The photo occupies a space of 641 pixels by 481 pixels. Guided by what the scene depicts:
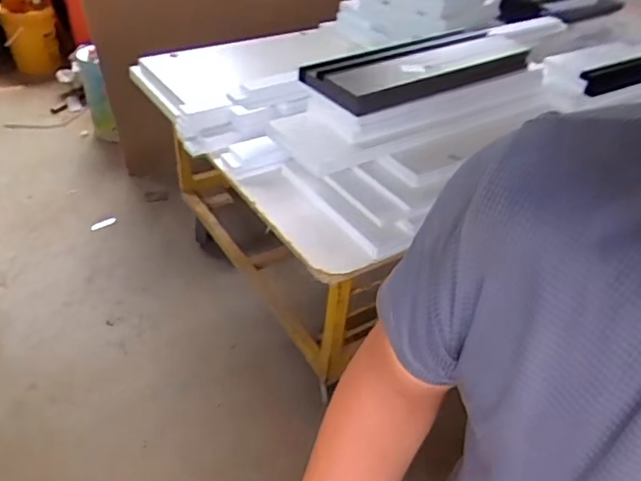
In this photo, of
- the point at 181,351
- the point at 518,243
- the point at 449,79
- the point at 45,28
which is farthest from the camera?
the point at 45,28

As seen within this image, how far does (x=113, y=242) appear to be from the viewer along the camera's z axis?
2014 mm

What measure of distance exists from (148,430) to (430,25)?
1.538m

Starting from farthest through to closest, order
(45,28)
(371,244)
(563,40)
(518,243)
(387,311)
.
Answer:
(45,28) > (563,40) > (371,244) > (387,311) > (518,243)

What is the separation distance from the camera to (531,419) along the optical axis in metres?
0.261

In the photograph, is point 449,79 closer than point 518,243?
No

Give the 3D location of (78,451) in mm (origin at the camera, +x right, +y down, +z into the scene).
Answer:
(-667, 580, 1514)

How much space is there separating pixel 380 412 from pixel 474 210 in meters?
0.267

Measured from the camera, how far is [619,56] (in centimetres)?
163.9

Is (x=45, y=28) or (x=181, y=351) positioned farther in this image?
(x=45, y=28)

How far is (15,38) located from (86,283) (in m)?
1.339

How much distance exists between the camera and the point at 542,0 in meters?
2.136

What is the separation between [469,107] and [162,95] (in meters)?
0.837

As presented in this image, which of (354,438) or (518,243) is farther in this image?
(354,438)

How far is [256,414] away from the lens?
1687 millimetres

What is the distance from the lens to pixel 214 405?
5.433 feet

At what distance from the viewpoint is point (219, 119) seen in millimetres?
1435

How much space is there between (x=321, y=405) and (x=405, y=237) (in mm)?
799

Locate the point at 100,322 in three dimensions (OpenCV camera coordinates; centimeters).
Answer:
(-73.8, 27.5, 184.6)

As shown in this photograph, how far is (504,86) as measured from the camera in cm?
141.2

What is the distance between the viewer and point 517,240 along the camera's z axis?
25.0 centimetres

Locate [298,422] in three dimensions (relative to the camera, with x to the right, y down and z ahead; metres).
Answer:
(-0.068, 0.564, 1.702)

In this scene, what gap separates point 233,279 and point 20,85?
4.619ft
